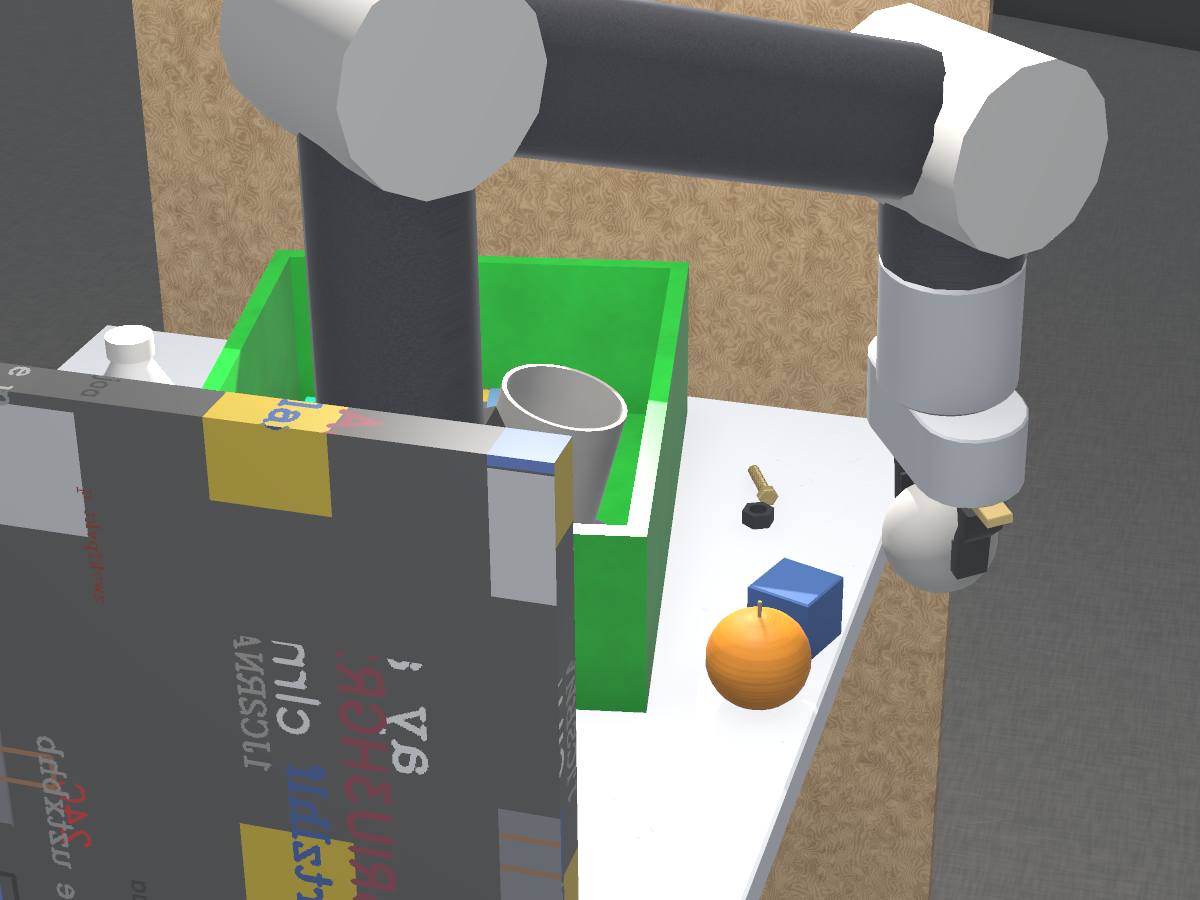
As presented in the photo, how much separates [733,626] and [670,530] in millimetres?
212

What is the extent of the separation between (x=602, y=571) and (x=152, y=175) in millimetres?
768

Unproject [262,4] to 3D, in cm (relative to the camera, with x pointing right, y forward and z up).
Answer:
(-13.9, 100.3, 18.4)

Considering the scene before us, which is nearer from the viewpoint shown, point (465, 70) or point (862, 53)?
point (465, 70)

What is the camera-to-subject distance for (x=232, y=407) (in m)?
0.825

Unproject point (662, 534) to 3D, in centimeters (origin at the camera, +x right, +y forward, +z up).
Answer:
(4.0, 154.2, -5.3)

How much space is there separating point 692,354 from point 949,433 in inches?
27.99

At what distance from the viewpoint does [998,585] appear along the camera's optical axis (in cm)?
278.1

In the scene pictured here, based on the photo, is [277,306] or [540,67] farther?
[277,306]

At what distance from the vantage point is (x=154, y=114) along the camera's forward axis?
1981mm

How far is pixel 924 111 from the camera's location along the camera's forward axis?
3.718 ft

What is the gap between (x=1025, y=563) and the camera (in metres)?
2.824

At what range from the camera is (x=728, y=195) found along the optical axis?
186.9cm

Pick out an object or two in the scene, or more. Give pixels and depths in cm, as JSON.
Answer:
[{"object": "nut", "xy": [758, 515], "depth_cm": 163.7}]

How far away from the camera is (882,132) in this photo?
3.682 feet

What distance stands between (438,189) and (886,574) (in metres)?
1.046

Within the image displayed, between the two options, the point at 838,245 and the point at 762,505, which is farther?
the point at 838,245

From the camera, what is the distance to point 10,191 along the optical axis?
3892mm
